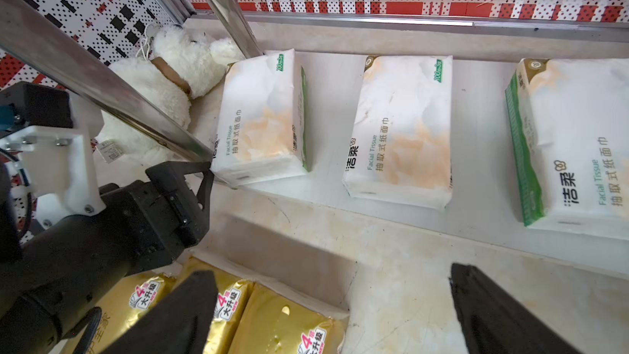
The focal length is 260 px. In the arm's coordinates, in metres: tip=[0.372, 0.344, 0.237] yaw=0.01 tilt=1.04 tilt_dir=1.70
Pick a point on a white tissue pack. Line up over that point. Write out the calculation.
White tissue pack: at (399, 158)
Spot straight below the gripper: (373, 307)
Gap right in the picture: about 0.038 m
Gap up in the picture: about 0.098 m
Picture right, in the arm's axes = (cos(yaw), sin(yaw)) = (cos(0.01), sin(0.01)) = (1.000, 0.010)
Picture up, in the arm's axes = (-sin(yaw), cos(yaw)) = (-0.010, 1.000)
Move = gap right * picture right + gap up * picture up = 0.038 * (1.000, 0.010) + 0.098 * (-0.010, 1.000) = (0.037, 0.098) m
New position = tip + move = (0.372, 0.344) + (0.037, 0.098) = (0.409, 0.442) m
Length of the move = sqrt(0.037^2 + 0.098^2) = 0.105 m
Already lined up (within 0.02 m)? 0.105 >= 0.02, so no
